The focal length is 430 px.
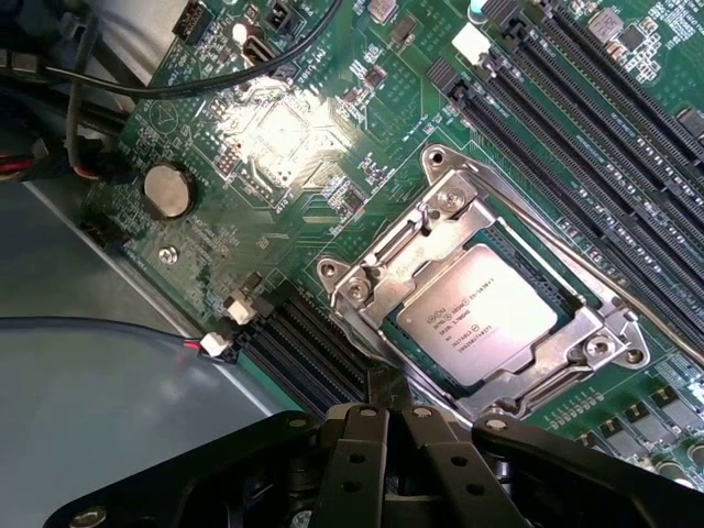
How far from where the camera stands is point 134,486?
0.260 feet

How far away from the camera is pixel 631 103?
0.121 m

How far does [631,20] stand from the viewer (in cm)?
11.8

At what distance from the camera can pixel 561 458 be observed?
0.090 m

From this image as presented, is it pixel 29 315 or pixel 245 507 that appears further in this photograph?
pixel 29 315

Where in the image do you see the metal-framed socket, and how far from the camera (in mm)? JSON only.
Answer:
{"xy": [363, 287], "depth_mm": 155}

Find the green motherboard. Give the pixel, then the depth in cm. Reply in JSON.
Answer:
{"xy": [286, 143], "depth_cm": 15.3}

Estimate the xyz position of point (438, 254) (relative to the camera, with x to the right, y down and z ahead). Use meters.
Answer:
(0.029, -0.005, 0.144)

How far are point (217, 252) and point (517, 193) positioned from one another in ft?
0.376

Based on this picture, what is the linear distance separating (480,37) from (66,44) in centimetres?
16.9

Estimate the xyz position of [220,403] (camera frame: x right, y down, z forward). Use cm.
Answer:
(-5.4, 5.5, 17.8)

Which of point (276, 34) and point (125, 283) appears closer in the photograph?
point (276, 34)

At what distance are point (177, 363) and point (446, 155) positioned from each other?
0.129 meters

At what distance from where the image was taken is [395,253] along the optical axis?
149 mm

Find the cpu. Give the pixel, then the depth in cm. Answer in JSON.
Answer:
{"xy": [475, 314], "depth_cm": 14.7}

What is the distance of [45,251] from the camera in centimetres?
16.4

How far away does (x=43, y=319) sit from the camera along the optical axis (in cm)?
14.2

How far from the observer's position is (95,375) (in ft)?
0.487

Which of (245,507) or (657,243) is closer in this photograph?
(245,507)

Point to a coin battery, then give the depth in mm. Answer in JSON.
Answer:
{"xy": [168, 189], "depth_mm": 165}

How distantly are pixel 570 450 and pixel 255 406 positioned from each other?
0.127 m
